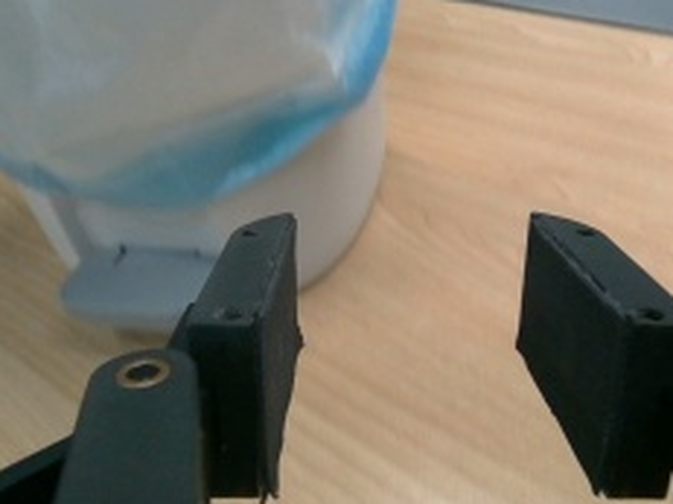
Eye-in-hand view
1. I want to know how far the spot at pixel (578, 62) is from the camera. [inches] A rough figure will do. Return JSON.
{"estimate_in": 17}
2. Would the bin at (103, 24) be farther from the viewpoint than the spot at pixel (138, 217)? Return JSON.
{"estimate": false}
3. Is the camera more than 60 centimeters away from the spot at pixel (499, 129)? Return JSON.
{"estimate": false}
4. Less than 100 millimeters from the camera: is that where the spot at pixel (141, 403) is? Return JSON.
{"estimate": true}
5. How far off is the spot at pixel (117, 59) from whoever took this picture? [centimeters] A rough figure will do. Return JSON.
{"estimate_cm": 19}
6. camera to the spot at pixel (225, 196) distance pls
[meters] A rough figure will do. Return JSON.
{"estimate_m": 0.25}
